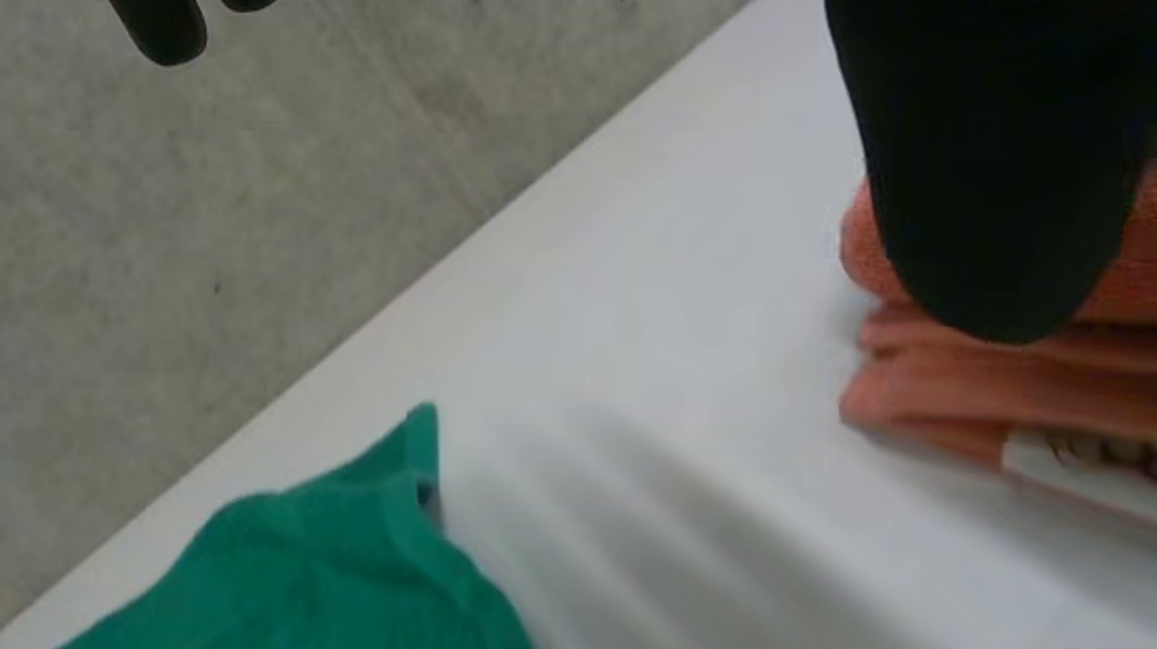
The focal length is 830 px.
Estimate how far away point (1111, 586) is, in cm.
18.6
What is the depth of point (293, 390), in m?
0.657
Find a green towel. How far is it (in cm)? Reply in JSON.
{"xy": [321, 610], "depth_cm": 36.2}
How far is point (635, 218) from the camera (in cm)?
51.2
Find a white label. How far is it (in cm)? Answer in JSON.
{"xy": [1107, 473], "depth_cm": 19.3}
